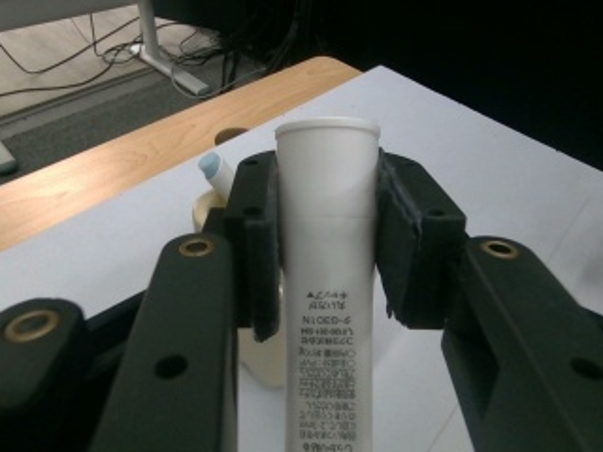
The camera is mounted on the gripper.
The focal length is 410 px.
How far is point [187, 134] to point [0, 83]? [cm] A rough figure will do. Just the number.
153
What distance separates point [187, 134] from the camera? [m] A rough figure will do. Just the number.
0.44
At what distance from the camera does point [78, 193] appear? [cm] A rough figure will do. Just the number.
37
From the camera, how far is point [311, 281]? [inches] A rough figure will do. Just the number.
4
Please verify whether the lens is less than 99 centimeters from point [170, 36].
No.
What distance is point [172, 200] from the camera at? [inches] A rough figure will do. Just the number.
13
